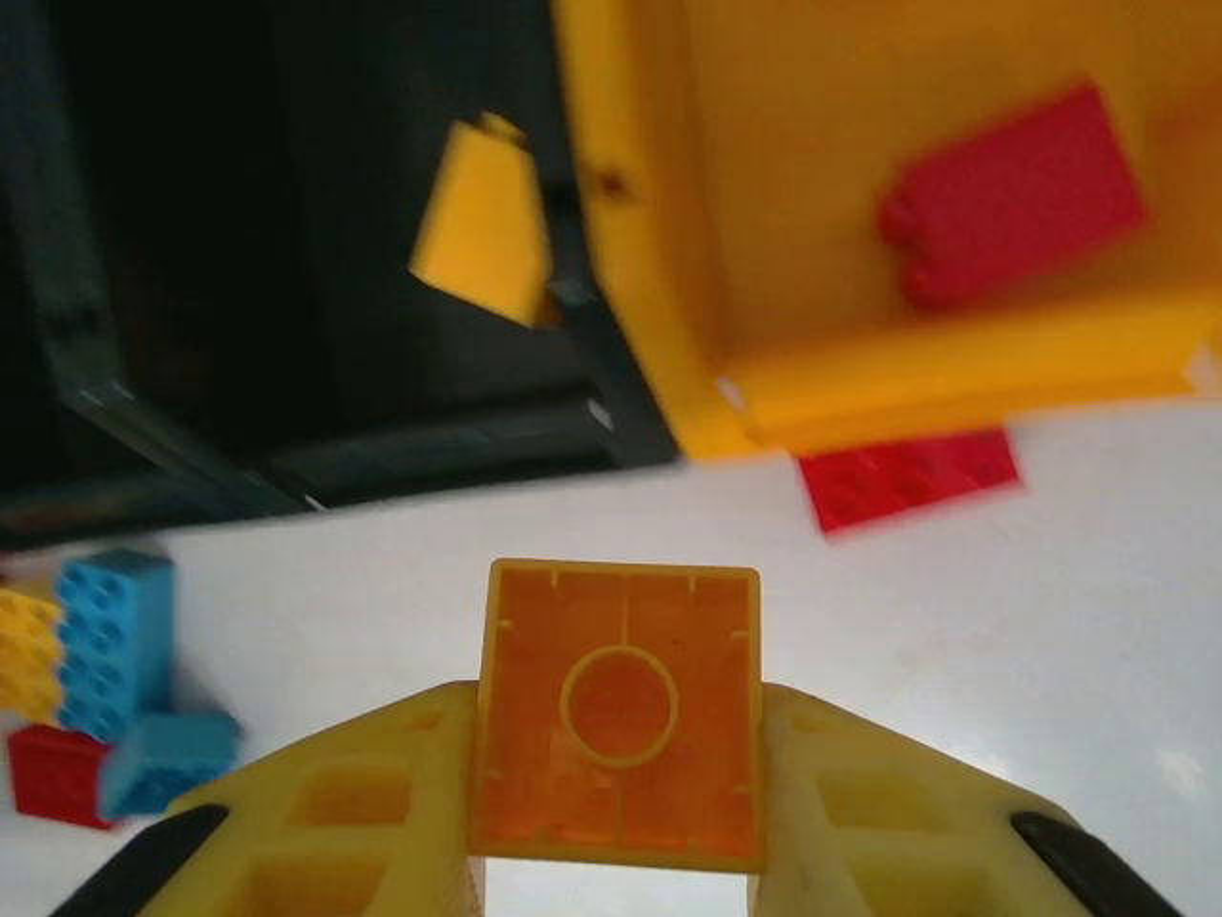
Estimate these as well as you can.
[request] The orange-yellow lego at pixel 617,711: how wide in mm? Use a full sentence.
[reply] The span of the orange-yellow lego at pixel 617,711 from edge to edge is 30 mm.
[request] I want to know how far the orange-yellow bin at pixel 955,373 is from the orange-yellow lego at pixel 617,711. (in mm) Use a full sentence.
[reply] distance from the orange-yellow bin at pixel 955,373 to the orange-yellow lego at pixel 617,711 is roughly 109 mm
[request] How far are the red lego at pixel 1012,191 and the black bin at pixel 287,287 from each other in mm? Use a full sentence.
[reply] The red lego at pixel 1012,191 and the black bin at pixel 287,287 sit about 188 mm from each other.
